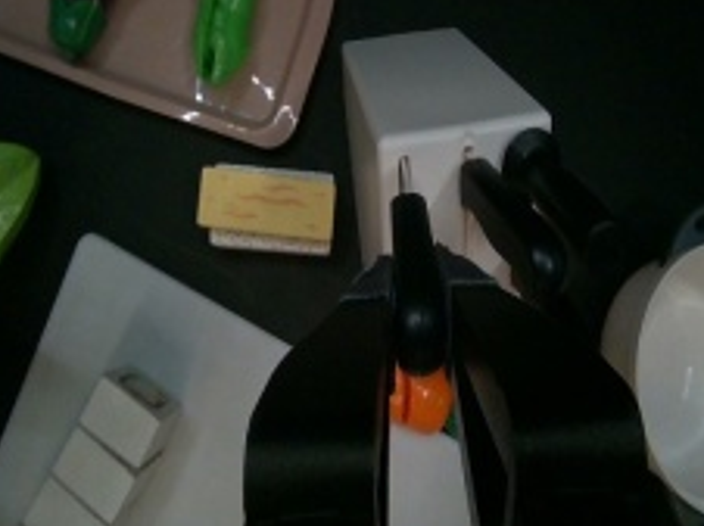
> Would a gripper nudging the pea pod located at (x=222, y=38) straight to the image's vertical midline push it left or right?
right
> Which way should the gripper drift, right or left, to bump into the pea pod?
left
> Sliding the yellow block located at (x=232, y=200) straight sideways out of the frame, which way is the shorter trip, right or left?
left
> If you swept your gaze across the photo from one side edge to the other, which edge, left or right, should you start from to reach the yellow block located at (x=232, y=200) as early as possible?
left
